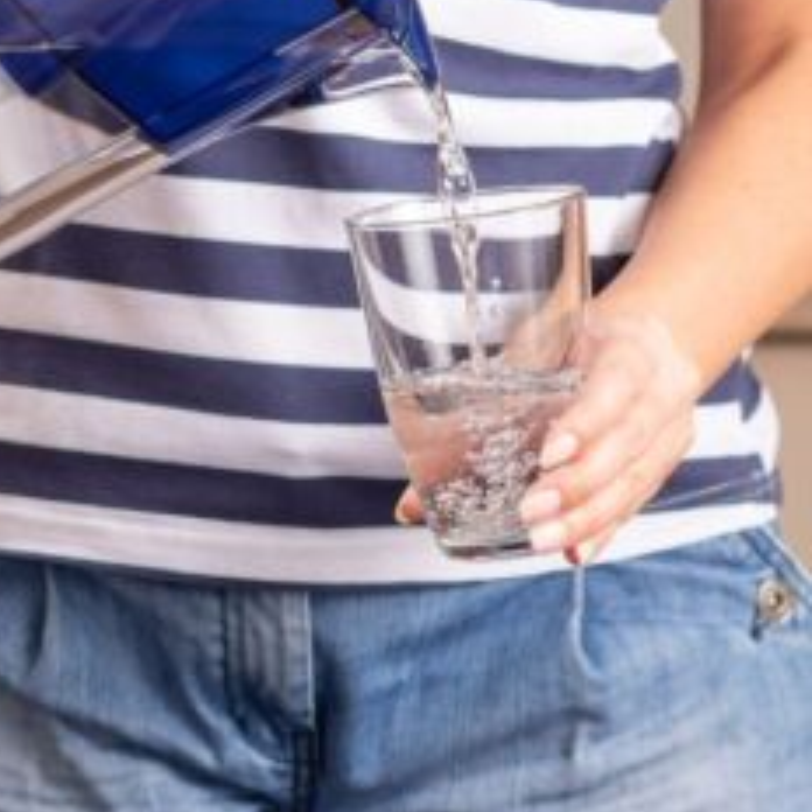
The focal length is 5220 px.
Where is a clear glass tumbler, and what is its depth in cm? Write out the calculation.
Location: (474, 348)
Endpoints: (470, 558), (477, 194)
Apparent size = √((477 - 470)² + (558 - 194)²) = 364 px
Real size ≈ 12.4 cm
Distance from the camera = focal length · real size / apparent size = 5220 · 12.4 / 364 = 177.8 cm
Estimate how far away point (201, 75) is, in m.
1.719
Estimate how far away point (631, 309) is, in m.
1.924
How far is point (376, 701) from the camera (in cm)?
195.5
